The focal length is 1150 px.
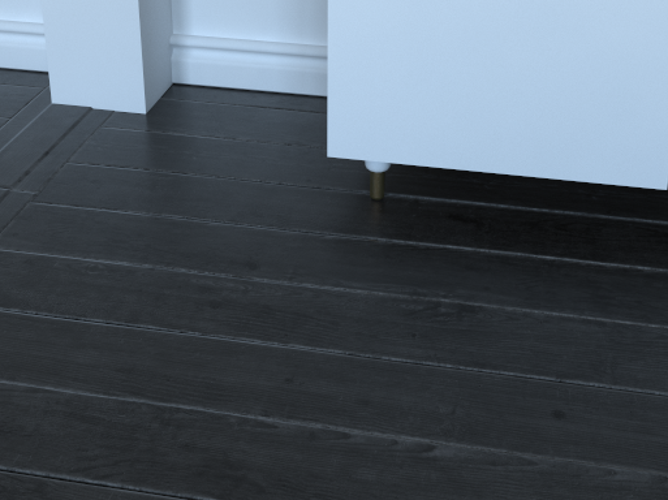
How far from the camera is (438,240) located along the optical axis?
6.76 ft

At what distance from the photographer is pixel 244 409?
166cm

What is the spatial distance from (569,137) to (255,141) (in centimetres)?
73

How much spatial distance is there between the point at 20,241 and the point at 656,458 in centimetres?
114

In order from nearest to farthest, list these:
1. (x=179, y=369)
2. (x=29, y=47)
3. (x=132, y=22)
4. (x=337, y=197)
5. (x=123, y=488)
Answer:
(x=123, y=488)
(x=179, y=369)
(x=337, y=197)
(x=132, y=22)
(x=29, y=47)

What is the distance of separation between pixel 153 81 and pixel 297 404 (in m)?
1.12

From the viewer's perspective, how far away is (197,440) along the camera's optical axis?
1.60 metres

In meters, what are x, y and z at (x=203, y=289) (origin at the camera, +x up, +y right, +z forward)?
(-0.06, -0.22, 1.92)

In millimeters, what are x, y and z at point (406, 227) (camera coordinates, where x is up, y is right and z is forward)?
(43, 133, 2102)

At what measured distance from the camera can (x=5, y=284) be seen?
6.34ft

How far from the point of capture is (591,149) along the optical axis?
6.44ft

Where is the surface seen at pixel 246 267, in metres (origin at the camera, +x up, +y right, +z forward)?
(-0.03, -0.15, 1.98)

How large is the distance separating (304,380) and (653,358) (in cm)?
53

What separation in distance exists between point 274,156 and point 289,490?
97 centimetres

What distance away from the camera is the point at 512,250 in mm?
2033

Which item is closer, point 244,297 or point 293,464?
point 293,464

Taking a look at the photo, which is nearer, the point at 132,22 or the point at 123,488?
the point at 123,488

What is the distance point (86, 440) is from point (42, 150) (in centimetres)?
92

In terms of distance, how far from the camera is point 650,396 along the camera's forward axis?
1.69 metres

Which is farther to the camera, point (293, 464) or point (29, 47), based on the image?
point (29, 47)

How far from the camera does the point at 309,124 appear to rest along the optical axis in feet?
8.15

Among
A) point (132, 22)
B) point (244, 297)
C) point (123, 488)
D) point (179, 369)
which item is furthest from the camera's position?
point (132, 22)

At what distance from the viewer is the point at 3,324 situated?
1832mm
